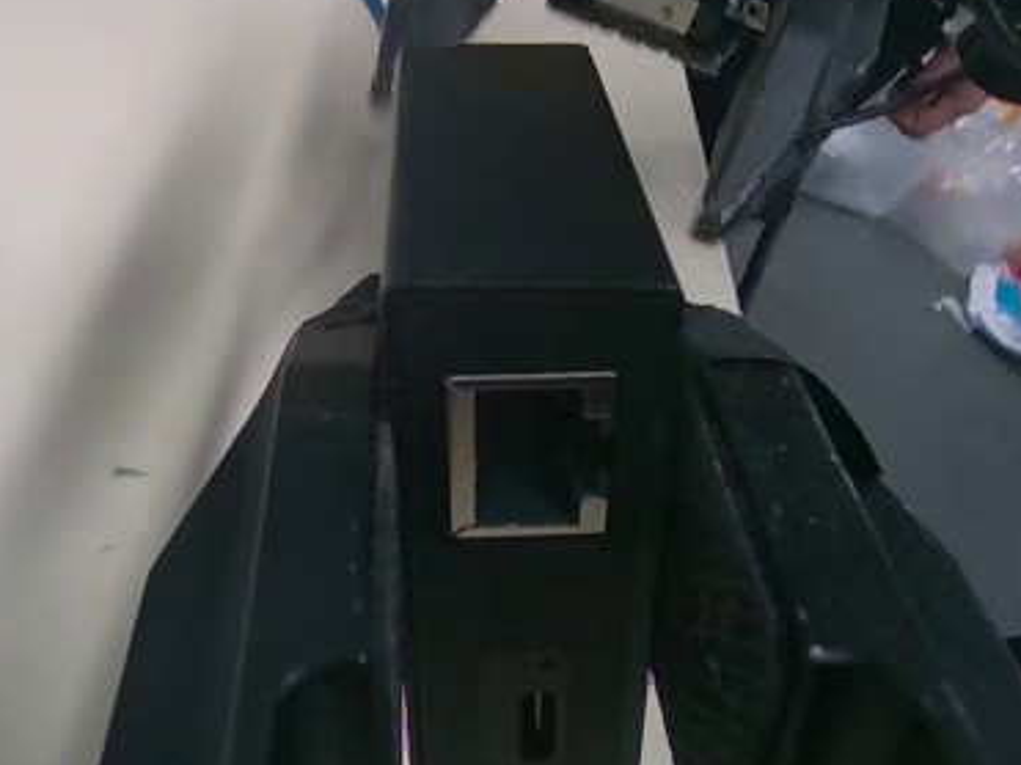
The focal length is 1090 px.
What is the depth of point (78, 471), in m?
0.202
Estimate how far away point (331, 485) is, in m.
0.067
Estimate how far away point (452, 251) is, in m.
0.077
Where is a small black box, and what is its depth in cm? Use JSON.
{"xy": [532, 298], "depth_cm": 7.2}
